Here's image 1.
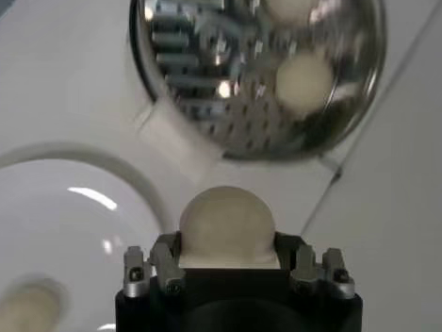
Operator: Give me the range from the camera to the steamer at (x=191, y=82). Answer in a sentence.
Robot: It's about 35.4 cm away.
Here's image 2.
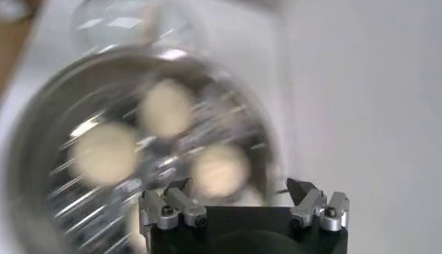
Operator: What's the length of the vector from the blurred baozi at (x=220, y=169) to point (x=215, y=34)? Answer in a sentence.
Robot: It comes to 45.1 cm.
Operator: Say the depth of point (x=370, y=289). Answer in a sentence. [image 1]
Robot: That's 43.7 cm.
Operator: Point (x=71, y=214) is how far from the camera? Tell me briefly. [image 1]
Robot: 44.5 cm or so.
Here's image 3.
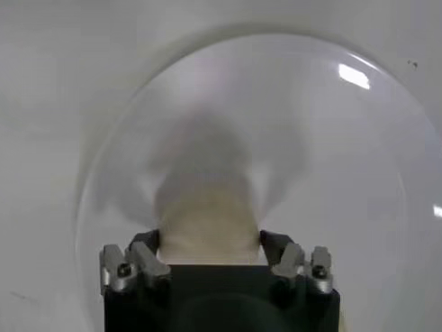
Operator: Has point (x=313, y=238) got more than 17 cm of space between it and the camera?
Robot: Yes
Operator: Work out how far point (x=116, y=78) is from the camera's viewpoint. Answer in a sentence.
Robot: It's about 23.6 cm away.
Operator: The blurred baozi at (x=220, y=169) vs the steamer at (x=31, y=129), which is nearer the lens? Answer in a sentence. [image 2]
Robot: The steamer is nearer the lens.
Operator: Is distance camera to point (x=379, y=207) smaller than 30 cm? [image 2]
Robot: No
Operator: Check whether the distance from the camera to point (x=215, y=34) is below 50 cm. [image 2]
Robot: No
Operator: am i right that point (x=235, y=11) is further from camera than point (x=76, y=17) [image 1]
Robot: No
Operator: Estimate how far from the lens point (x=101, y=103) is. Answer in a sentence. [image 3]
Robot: The camera is 23.3 cm from point (x=101, y=103).
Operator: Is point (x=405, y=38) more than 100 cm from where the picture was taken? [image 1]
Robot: No
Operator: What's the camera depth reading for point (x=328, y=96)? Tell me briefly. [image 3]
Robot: Estimated at 25.5 cm.
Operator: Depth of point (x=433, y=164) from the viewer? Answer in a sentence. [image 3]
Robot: Point (x=433, y=164) sits about 26.6 cm away.
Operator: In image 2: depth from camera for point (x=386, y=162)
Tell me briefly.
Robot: Roughly 38.6 cm.
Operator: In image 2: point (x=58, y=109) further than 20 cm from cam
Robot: Yes
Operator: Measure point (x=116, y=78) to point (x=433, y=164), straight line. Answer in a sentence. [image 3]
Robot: That's roughly 27.8 cm.
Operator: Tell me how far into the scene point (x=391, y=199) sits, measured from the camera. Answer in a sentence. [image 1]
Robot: I'd estimate 50.0 cm.
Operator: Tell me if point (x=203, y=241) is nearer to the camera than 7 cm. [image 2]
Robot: No
